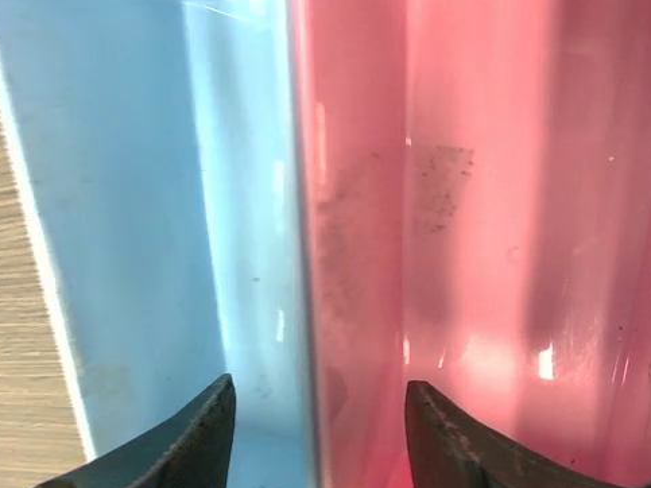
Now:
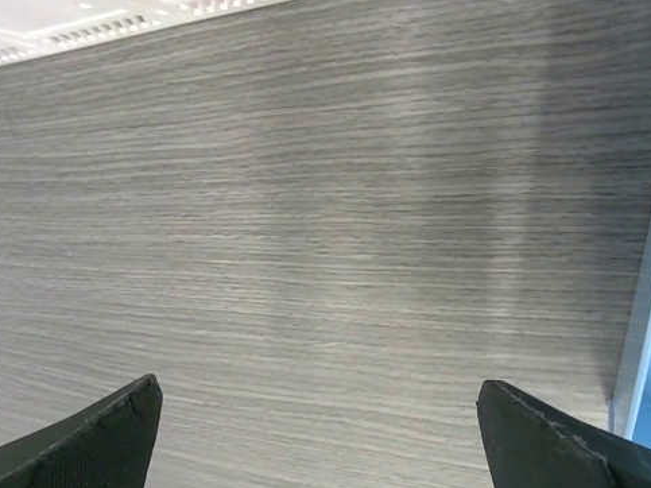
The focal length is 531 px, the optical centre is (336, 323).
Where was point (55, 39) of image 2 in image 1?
out of view
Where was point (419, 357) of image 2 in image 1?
hidden
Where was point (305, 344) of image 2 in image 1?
[22, 425]
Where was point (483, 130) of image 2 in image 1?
hidden
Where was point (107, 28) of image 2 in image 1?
out of view
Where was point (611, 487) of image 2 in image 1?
on the gripper
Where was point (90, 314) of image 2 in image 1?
out of view
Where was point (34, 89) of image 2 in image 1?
out of view
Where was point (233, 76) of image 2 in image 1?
out of view
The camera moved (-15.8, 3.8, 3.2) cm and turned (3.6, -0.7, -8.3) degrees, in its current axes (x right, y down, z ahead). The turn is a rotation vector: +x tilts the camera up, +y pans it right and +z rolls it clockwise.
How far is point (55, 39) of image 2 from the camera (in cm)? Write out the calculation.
Same point in image 1: out of view, so can't triangulate
Depth by eye ≈ 24.2 cm
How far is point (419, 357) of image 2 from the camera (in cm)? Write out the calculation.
Same point in image 1: hidden, so can't triangulate
Depth by eye ≈ 22.8 cm
